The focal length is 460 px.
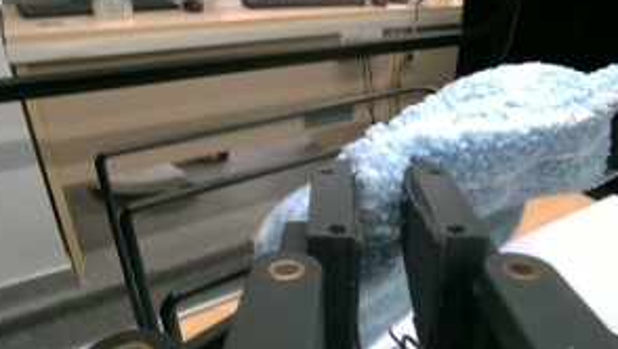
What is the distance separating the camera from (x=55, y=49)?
42.89 inches

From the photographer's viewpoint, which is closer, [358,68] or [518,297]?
[518,297]

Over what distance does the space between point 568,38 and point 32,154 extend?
1.608 metres

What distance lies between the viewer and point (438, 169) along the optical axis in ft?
0.326

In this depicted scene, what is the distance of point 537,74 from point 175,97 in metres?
1.299

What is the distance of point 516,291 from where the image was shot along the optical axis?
0.063 m

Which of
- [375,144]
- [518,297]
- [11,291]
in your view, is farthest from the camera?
[11,291]

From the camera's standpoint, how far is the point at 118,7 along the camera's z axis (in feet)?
4.103

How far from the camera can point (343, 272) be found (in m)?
0.079

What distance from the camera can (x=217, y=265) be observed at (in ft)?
4.801

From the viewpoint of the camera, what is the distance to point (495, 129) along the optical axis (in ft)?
0.389

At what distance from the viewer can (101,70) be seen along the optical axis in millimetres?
915

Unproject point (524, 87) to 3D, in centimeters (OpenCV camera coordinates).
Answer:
(6.6, -2.7, 13.6)

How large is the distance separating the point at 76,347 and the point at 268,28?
1006 millimetres

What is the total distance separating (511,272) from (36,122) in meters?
1.315

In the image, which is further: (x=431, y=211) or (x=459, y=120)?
(x=459, y=120)

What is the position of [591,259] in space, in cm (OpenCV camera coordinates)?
(35.3, 10.6, 54.9)
